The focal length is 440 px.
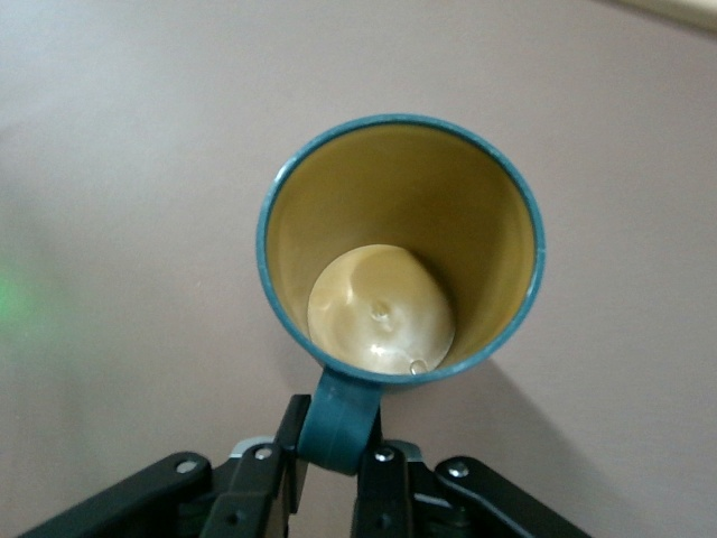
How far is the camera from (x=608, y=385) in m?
0.200

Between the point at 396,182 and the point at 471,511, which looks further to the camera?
the point at 396,182

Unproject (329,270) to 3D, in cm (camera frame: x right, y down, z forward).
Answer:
(-1.4, -0.1, 19.2)

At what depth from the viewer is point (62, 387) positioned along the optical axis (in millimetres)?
293

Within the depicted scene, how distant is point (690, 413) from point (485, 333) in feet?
0.409

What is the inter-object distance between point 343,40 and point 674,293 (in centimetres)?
33.2

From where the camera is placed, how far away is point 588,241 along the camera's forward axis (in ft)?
0.770

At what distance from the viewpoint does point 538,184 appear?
26.1 cm

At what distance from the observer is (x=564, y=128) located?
275mm

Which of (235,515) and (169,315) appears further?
(169,315)

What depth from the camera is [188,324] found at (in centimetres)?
28.7

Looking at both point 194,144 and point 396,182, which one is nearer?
point 396,182

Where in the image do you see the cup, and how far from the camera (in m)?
(399,257), 0.194 m

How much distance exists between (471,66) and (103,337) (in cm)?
33.3

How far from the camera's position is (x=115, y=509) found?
9.5cm

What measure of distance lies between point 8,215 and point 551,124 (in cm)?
48.2

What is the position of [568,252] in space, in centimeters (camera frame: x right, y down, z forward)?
(11.2, -1.1, 23.5)

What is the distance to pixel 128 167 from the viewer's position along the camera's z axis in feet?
1.294
